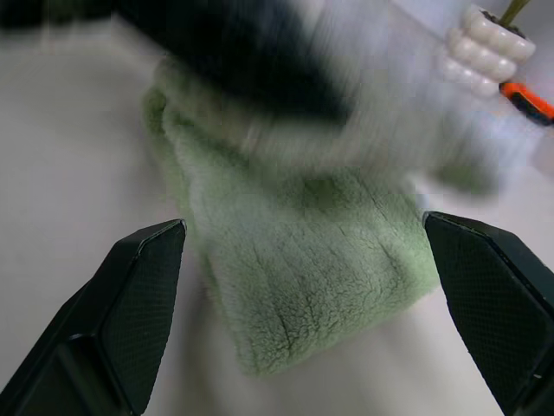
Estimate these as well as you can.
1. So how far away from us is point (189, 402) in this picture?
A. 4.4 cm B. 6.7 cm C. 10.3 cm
C.
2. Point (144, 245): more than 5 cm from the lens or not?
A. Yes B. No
A.
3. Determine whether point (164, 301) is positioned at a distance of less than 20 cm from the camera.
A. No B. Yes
B.
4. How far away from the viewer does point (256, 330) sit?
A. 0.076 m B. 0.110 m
B.
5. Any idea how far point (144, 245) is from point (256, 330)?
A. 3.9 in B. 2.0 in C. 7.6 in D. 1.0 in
B.
